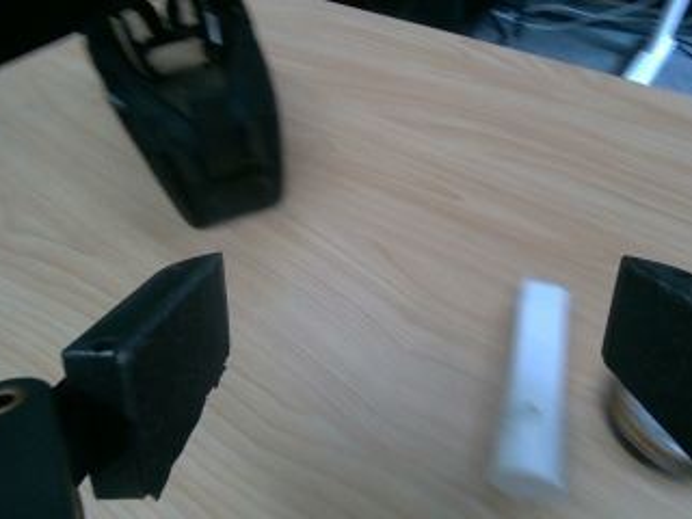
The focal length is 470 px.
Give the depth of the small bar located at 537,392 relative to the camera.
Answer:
17.4 cm
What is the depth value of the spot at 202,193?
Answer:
25.4 cm
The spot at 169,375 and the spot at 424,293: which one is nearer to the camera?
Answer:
The spot at 169,375
